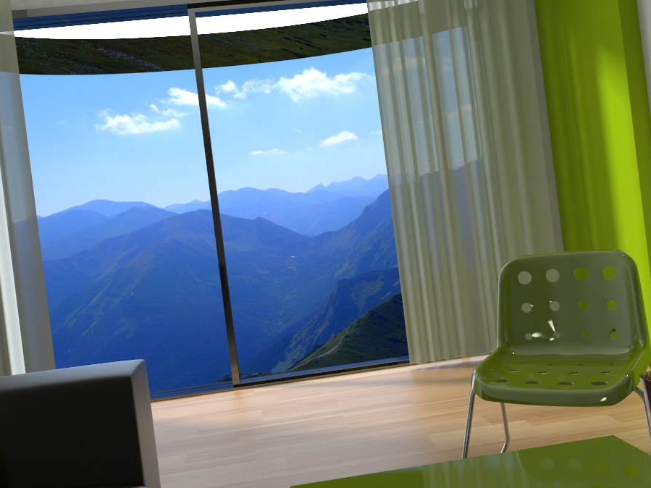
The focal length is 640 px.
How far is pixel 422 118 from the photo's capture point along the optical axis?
401cm

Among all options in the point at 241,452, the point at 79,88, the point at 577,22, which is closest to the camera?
the point at 241,452

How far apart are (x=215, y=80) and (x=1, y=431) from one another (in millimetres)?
9039

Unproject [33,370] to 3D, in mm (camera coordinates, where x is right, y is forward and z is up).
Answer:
(-1712, 3736, -741)

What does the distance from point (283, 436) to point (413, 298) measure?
137 cm

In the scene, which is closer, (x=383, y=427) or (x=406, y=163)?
(x=383, y=427)

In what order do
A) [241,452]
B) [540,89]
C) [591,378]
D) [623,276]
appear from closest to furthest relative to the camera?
[591,378]
[623,276]
[241,452]
[540,89]

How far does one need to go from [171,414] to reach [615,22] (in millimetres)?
3214

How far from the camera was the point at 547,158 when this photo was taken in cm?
426

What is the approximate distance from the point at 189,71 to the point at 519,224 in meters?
7.27

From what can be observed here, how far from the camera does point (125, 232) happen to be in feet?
32.0

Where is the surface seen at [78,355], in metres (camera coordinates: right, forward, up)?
(-3.65, 9.41, -1.65)

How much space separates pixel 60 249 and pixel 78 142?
1.63 metres

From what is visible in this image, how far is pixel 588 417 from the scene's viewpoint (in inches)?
110

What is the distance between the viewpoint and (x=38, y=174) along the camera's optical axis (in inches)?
362

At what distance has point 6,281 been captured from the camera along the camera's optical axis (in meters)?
3.73

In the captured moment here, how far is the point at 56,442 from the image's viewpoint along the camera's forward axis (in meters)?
1.65

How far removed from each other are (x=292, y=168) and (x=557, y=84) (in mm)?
6480

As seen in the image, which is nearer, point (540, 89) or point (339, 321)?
point (540, 89)

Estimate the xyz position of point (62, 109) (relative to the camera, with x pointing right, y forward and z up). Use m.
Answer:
(-3.91, 9.42, 2.00)

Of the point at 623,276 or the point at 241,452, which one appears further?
the point at 241,452

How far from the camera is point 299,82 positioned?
10.2 metres

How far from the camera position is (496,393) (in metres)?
1.91
